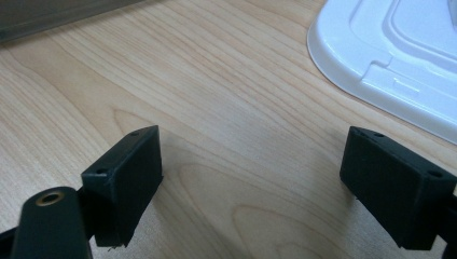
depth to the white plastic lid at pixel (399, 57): 12.3 cm.
